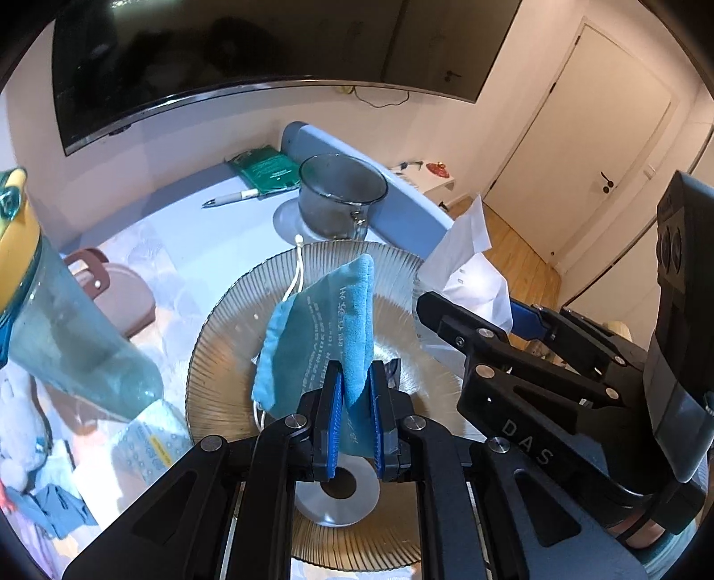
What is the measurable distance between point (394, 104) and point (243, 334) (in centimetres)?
65.9

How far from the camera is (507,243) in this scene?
189.6cm

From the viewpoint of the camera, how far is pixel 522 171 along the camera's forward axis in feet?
5.524

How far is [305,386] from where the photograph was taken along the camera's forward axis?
5.69 inches

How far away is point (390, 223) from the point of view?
357 millimetres

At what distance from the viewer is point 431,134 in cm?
82.4

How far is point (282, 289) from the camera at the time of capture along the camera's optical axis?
23.5 cm

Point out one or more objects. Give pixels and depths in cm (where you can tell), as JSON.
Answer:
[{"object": "glass mug", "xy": [341, 196]}, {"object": "ribbed glass plate", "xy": [223, 338]}, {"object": "teal water bottle", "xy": [57, 321]}, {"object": "white cord", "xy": [298, 272]}, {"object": "pen", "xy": [232, 197], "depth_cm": 33.4}, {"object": "white packet", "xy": [469, 258]}]

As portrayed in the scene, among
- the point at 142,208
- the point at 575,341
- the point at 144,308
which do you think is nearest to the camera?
the point at 575,341

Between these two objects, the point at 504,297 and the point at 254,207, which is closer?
the point at 504,297

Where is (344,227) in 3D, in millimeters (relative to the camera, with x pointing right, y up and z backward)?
(-11, 76, -291)

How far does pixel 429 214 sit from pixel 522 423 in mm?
287

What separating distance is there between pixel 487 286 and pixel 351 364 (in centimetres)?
8.5

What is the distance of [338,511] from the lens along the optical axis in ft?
0.485

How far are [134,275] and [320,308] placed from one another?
7.22 inches

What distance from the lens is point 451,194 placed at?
1.639 metres

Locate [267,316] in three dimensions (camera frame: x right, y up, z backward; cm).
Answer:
(-7.5, -1.6, -22.8)

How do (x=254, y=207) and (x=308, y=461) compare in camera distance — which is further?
(x=254, y=207)
